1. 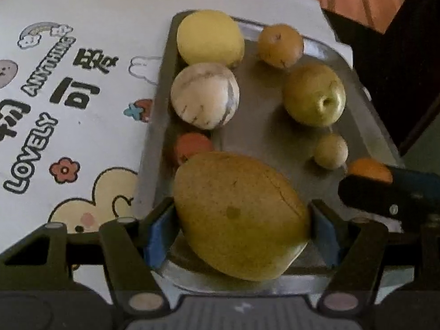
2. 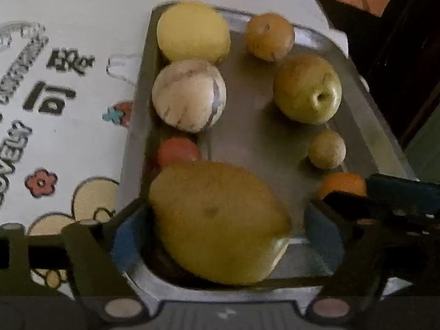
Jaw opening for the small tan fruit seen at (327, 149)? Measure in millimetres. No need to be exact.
28 millimetres
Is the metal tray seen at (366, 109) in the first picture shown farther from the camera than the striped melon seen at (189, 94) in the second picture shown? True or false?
True
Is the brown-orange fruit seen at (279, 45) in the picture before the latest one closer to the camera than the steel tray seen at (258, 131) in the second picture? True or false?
False
